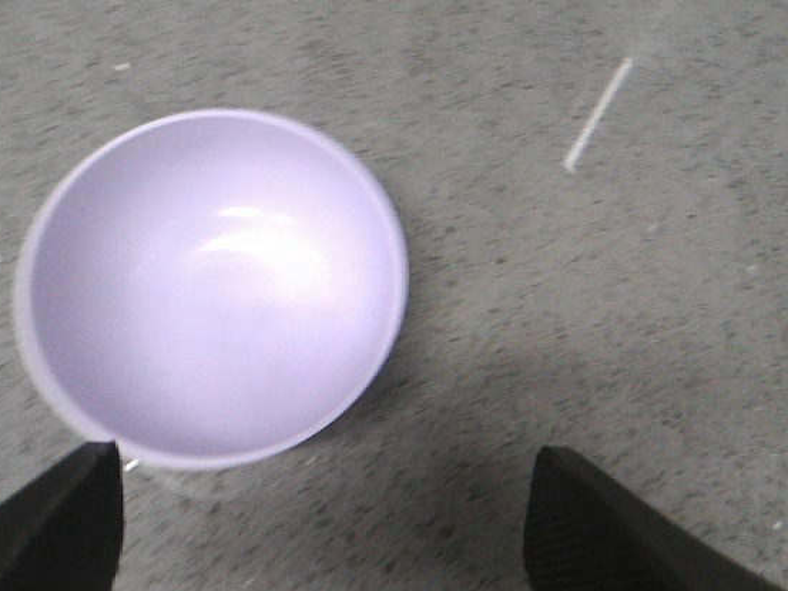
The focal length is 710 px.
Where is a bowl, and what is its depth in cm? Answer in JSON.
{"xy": [211, 285], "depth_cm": 29.5}
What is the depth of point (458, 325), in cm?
30.4
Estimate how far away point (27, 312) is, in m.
0.241
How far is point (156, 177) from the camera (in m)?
0.276
